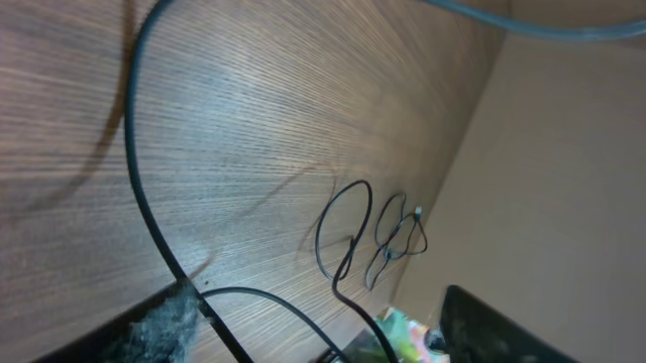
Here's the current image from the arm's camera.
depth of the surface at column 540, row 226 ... 0.704 m
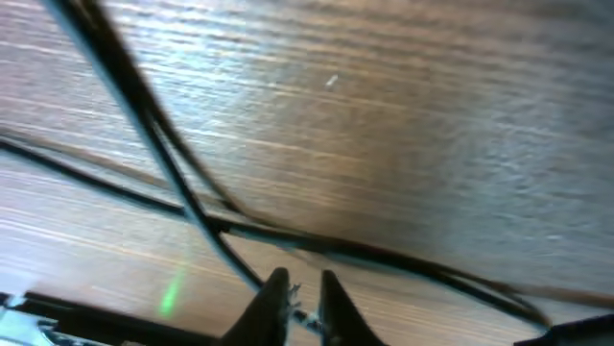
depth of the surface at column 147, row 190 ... 0.093 m
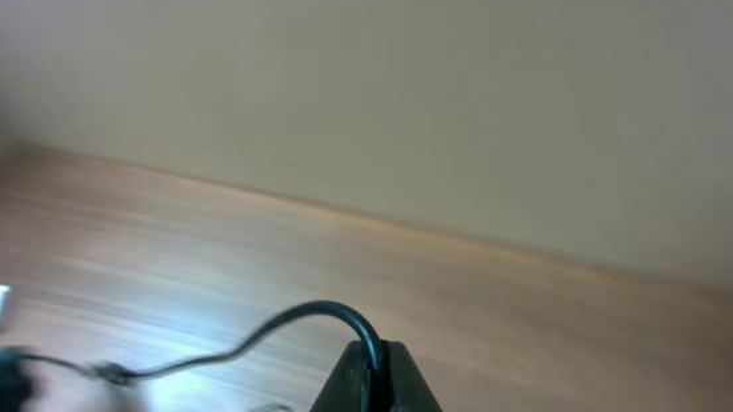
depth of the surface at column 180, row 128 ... 0.642 m
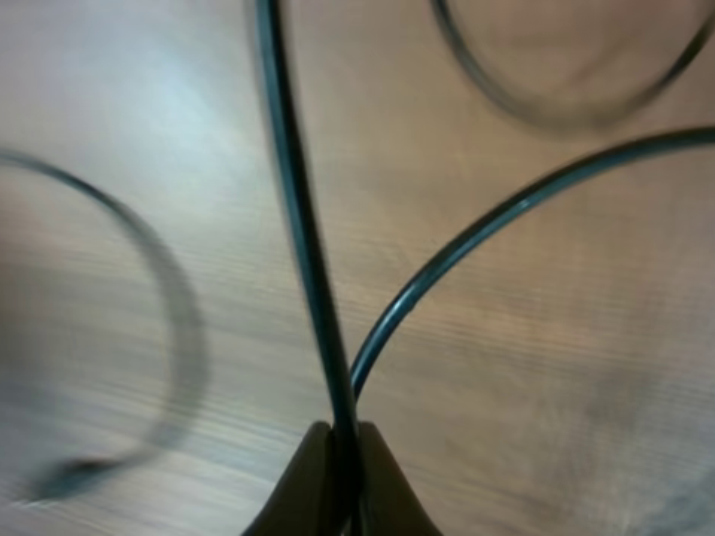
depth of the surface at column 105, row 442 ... 0.247 m
